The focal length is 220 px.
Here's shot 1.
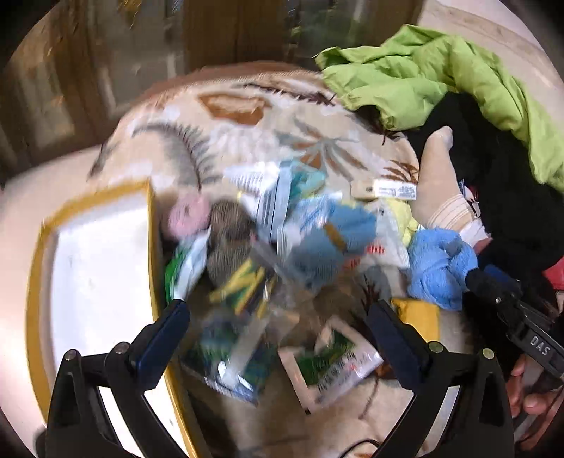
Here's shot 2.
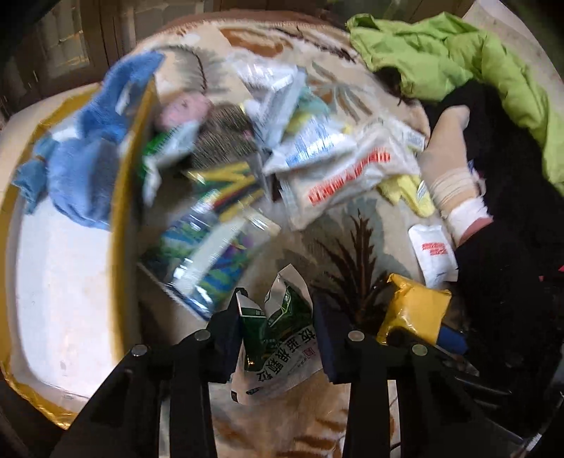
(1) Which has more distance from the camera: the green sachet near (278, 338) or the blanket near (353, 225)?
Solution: the blanket
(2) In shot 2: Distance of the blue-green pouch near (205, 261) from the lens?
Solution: approx. 0.142 m
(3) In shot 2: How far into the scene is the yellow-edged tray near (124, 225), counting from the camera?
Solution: approx. 0.103 m
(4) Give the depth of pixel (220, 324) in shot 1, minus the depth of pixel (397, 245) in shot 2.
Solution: -0.047 m
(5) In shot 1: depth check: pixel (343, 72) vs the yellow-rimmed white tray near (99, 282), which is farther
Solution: pixel (343, 72)
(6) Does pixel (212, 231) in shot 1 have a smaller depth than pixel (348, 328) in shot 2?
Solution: no
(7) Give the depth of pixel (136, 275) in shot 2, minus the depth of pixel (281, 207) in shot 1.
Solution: -0.052 m
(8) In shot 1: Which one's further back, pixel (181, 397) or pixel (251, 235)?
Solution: pixel (251, 235)
